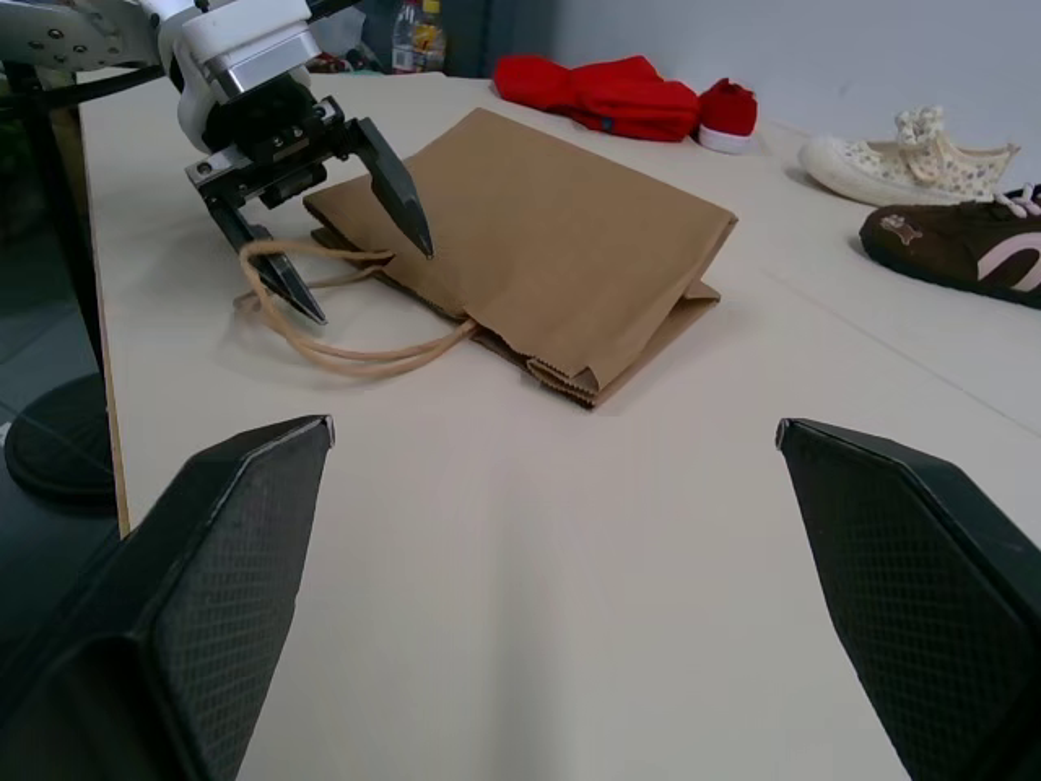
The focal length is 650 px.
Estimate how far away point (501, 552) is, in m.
0.211
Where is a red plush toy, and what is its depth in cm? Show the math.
Pixel: (623, 98)
Opposite edges: (494, 79), (697, 105)
Size in pixels = √((697 - 494)² + (105 - 79)²) = 205 px
Physical size ≈ 24.4 cm
Depth = focal length × physical size / size in pixels = 650 × 24.4 / 205 = 77.4 cm
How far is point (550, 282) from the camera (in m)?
0.313
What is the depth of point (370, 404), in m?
0.268
